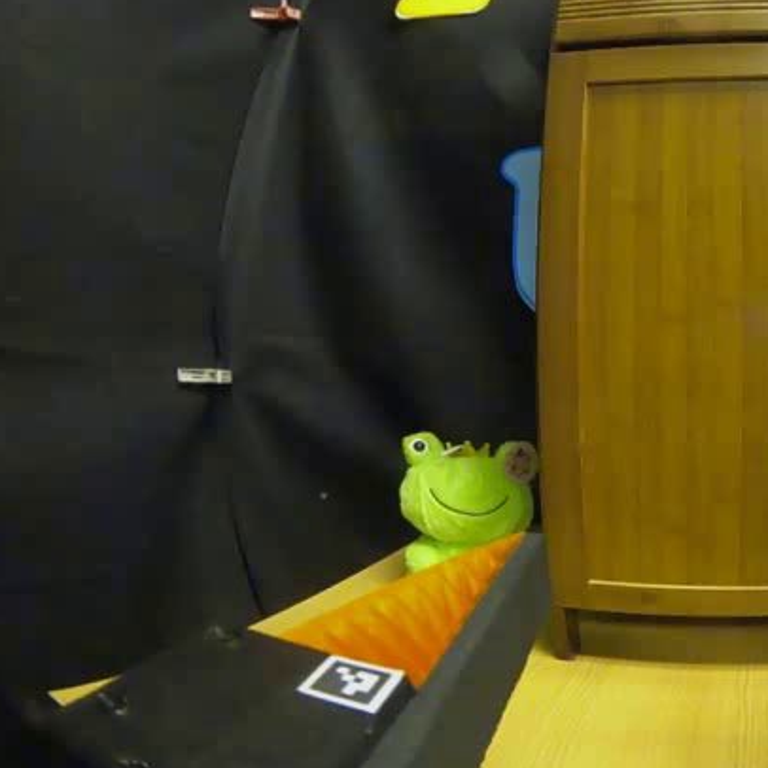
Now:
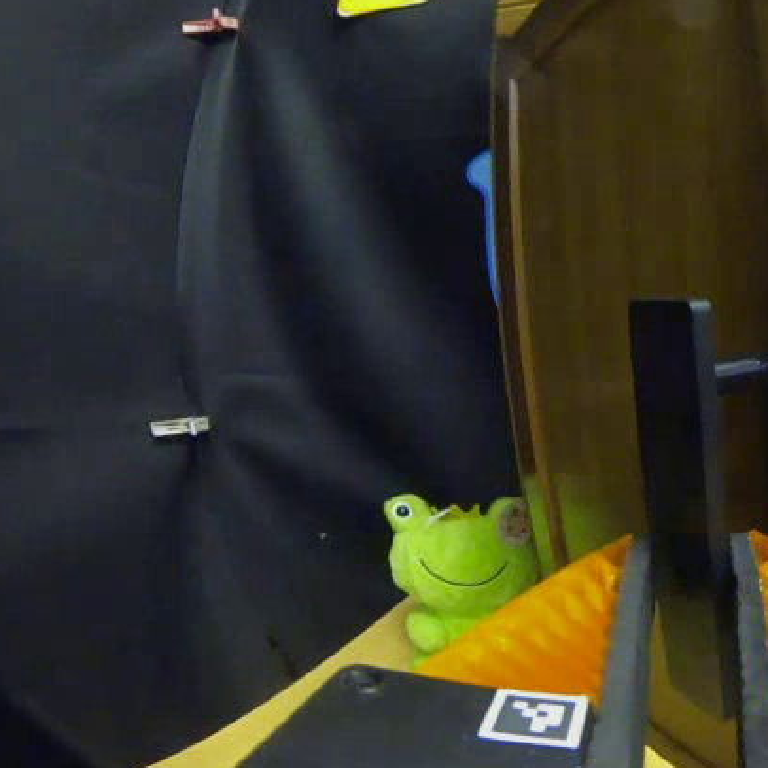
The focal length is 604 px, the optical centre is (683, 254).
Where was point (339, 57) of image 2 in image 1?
[393, 55]
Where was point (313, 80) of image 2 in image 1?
[366, 73]
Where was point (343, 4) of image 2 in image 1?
[401, 7]
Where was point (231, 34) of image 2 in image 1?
[294, 24]
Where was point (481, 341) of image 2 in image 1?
[498, 320]
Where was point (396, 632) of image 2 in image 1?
[390, 574]
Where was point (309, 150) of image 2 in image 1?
[358, 136]
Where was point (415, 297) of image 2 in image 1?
[442, 276]
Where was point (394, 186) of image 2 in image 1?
[434, 174]
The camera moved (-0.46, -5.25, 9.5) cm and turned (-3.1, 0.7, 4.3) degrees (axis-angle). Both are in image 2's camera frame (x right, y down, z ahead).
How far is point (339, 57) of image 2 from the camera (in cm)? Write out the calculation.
Match in image 1: (393, 55)
Lens distortion: too large to triangulate
Depth ≈ 80.1 cm
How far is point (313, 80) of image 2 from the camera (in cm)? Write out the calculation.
Match in image 1: (366, 73)
Lens distortion: too large to triangulate
Depth ≈ 79.1 cm
